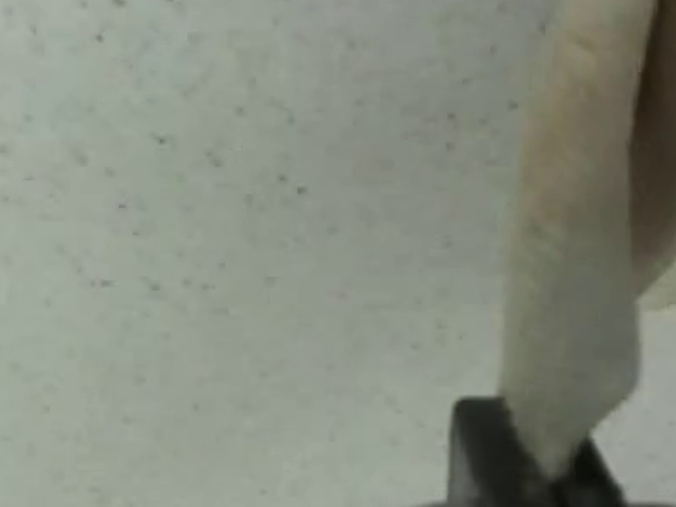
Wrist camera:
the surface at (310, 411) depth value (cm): 34.0
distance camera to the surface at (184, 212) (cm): 28.6
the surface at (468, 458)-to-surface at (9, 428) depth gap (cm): 17.2
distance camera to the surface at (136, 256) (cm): 29.2
